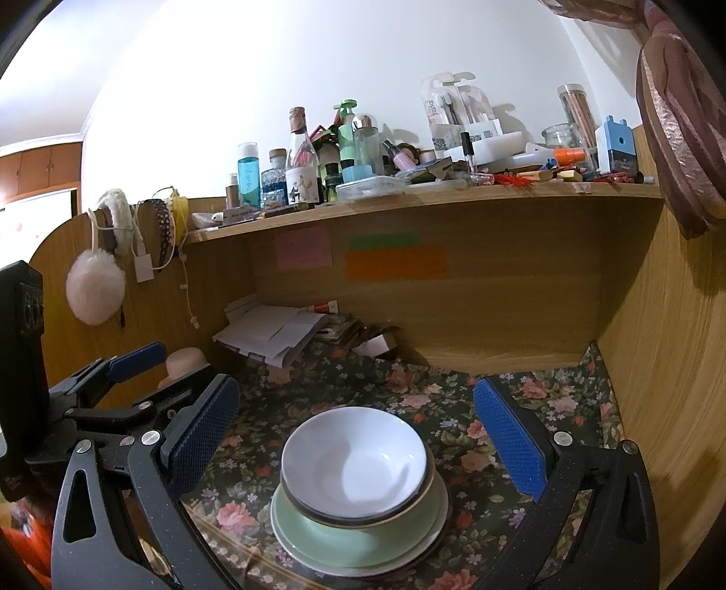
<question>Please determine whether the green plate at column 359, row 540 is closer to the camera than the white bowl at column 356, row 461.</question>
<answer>Yes</answer>
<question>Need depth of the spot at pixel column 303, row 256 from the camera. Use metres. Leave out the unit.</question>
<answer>0.617</answer>
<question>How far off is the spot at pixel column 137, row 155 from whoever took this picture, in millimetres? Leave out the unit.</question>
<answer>786</answer>
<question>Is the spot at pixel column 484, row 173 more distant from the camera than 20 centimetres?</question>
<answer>Yes</answer>
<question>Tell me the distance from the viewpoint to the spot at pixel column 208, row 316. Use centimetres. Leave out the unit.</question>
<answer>54.5</answer>
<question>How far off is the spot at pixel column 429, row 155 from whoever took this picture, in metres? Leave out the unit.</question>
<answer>0.399</answer>
